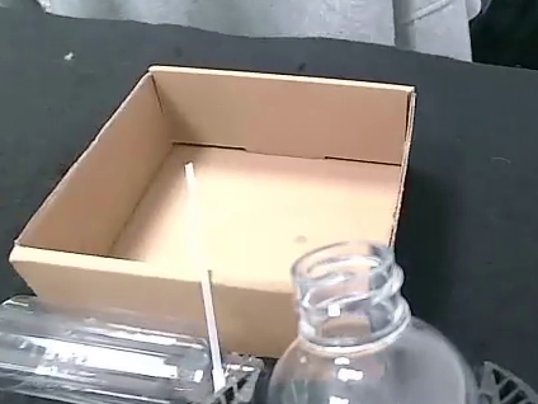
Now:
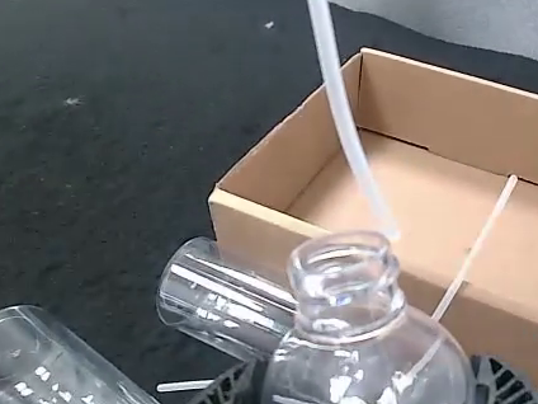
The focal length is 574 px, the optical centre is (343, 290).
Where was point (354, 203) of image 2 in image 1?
[182, 220]
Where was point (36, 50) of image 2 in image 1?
out of view
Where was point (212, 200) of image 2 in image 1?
[14, 259]
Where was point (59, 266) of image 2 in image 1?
out of view
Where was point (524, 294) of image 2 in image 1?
hidden
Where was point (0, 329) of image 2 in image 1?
out of view
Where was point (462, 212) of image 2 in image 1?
[287, 204]
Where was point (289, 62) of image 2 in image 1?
[94, 92]
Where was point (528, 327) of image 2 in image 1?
hidden
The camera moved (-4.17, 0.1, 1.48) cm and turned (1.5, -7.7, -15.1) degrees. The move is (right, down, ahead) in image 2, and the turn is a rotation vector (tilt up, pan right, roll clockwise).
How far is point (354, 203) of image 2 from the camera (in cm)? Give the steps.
In image 1: (182, 220)
Lens distortion: small
Without the rotation = (182, 220) rotated by (-1.5, 7.7, 15.1) degrees = (283, 208)
Shift in x = 283 - 354 = -71 px
Pixels from centre = 283 - 343 = -60 px
Depth = (focal length · move right - pixels from centre · move ahead) / shift = (574 · (-4.17) - (-60) · 1.48) / (-71) = (-2393.58 - (-88.8)) / (-71) = -2304.78 / (-71) = 32.5 cm
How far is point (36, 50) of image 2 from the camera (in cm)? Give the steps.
In image 1: out of view, so can't triangulate
Depth by eye ≈ 42.7 cm
